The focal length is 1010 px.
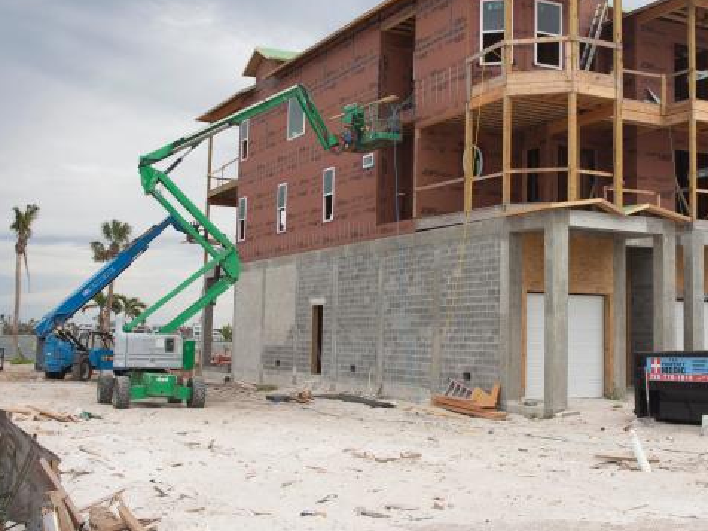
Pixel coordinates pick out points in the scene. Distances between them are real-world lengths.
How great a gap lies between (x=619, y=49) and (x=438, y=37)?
17.7 feet

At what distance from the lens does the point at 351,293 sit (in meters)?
30.7

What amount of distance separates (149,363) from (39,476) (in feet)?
54.3

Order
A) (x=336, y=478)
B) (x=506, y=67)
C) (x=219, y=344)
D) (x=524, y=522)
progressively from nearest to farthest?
(x=524, y=522) < (x=336, y=478) < (x=506, y=67) < (x=219, y=344)

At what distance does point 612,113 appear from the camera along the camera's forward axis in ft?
84.0

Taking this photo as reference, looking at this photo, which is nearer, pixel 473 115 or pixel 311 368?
pixel 473 115

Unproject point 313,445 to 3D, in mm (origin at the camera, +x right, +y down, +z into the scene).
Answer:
(-678, 3024, 17361)

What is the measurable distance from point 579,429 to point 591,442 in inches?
91.4

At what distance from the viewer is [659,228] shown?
24993mm

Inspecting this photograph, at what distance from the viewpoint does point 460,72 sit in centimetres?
2614

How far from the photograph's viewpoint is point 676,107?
2702 centimetres

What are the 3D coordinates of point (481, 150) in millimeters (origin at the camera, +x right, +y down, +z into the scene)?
(3602, -3242, 28348)

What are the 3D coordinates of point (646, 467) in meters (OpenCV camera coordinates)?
(4.30, 2.96, 14.91)

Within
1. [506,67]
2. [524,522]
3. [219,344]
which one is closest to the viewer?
[524,522]

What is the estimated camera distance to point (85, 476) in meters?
12.8

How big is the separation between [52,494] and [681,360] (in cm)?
1484

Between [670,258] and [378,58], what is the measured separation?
10.9m

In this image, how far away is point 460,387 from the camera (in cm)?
2486

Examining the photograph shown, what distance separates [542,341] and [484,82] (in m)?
6.60

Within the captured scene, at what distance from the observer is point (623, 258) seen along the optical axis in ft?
82.9

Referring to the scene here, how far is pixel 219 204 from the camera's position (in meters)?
44.0

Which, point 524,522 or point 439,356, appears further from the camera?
point 439,356

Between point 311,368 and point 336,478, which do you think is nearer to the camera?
point 336,478
